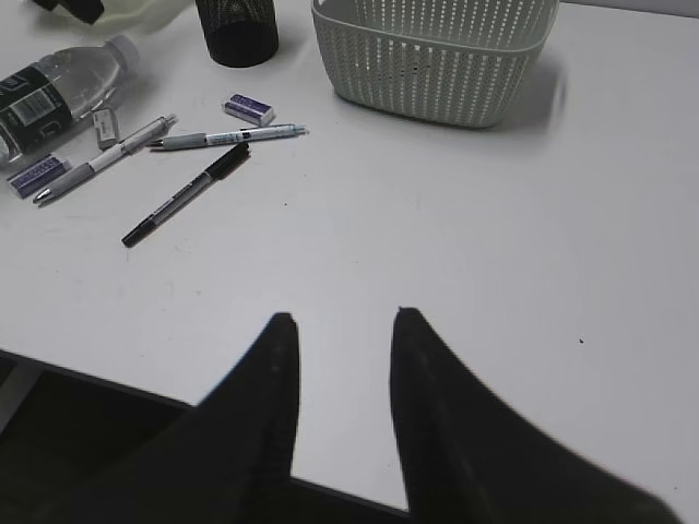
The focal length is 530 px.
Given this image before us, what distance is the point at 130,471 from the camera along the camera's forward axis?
0.213 feet

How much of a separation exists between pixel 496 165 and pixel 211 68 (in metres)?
0.311

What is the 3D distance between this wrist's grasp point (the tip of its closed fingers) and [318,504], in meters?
0.244

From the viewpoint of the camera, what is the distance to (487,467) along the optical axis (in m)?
0.065

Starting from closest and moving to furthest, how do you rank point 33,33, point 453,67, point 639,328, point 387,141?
point 639,328, point 453,67, point 387,141, point 33,33

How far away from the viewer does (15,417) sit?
1.093m

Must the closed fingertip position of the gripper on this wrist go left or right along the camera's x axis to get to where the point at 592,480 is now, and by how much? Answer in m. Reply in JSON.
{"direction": "right", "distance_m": 0.029}

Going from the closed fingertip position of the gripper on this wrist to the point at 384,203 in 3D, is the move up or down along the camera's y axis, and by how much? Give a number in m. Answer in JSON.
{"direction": "up", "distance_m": 0.057}

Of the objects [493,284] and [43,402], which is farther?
[43,402]

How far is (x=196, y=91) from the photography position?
1.777 ft

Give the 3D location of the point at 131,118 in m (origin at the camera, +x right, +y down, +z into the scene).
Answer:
(-0.211, -0.119, 0.518)

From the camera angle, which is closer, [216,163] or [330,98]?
[216,163]

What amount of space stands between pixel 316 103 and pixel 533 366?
31.8cm

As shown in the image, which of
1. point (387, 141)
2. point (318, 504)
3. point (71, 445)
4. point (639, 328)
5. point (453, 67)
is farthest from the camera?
point (71, 445)

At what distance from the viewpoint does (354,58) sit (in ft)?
1.545

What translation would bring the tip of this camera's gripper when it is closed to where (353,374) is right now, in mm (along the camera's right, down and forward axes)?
(2, 63, 233)

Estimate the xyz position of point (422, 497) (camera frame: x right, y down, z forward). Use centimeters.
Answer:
(1.2, 4.2, 8.9)

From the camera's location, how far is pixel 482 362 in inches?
13.99

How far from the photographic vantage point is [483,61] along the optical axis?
0.430m

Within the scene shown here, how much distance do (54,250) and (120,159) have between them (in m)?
0.104

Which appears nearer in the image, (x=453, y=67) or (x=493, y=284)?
(x=493, y=284)

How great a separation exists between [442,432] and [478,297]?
1.056 feet

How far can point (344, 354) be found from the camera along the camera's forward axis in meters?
0.363

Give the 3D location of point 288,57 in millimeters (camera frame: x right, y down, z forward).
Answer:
(-67, -197, 573)

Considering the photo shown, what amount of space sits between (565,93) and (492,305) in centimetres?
25.9

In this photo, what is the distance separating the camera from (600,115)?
50.3 centimetres
